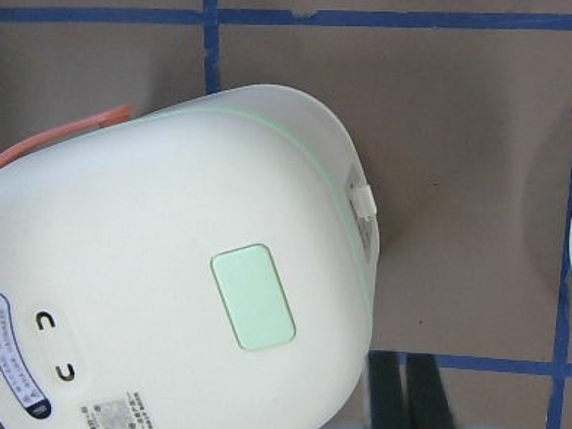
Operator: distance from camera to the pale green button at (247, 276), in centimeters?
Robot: 28.0
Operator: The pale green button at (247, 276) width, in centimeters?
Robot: 2.6
